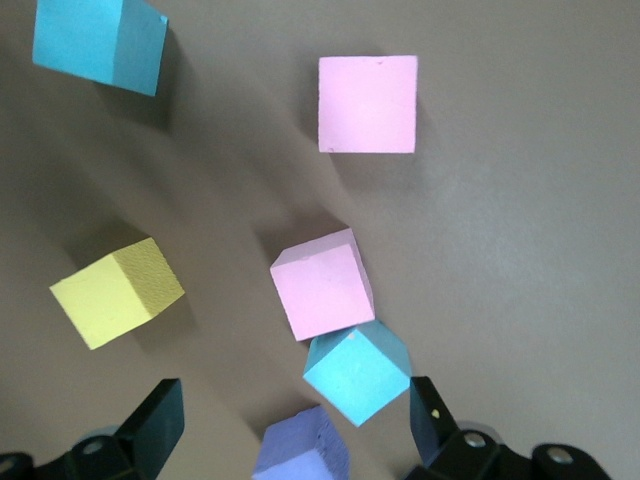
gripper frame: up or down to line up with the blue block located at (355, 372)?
down
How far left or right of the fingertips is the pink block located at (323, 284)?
1.3 cm to the right
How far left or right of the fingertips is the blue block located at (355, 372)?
3.7 cm to the right
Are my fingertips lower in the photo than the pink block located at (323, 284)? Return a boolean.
true
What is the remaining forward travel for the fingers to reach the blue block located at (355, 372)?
11.9 cm
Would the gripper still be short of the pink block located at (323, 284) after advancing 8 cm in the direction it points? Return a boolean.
true
